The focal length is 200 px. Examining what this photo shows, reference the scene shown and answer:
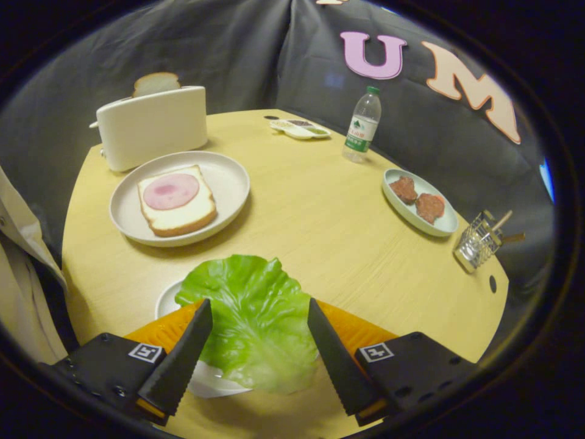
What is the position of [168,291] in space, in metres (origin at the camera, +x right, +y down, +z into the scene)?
(-0.121, 0.082, 0.158)

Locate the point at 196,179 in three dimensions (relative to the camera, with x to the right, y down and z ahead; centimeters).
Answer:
(-14.1, -7.0, 26.9)

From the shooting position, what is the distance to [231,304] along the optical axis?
5.45 inches

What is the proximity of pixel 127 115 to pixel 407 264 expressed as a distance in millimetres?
537

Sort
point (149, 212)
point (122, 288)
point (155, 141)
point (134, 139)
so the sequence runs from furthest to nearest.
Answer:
1. point (155, 141)
2. point (134, 139)
3. point (149, 212)
4. point (122, 288)

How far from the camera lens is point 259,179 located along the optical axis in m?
0.351

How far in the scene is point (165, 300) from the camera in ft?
0.496

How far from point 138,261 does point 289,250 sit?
7.61 inches

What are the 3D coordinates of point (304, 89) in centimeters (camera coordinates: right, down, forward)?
(7.5, -65.3, 69.7)

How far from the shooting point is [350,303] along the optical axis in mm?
213

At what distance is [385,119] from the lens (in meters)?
0.544

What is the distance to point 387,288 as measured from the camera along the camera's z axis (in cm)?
23.3

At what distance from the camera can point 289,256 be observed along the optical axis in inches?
9.64

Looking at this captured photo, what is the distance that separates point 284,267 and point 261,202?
0.418 feet

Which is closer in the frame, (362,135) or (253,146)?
(362,135)

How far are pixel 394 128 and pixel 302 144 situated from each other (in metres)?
0.345

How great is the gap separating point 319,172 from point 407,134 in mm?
399

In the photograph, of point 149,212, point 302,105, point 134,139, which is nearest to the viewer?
point 149,212

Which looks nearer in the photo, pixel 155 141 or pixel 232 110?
pixel 155 141

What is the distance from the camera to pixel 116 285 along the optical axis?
5.97 inches

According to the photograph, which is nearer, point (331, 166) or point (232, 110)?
point (331, 166)

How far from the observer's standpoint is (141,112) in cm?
22.1

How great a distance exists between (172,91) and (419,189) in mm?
569
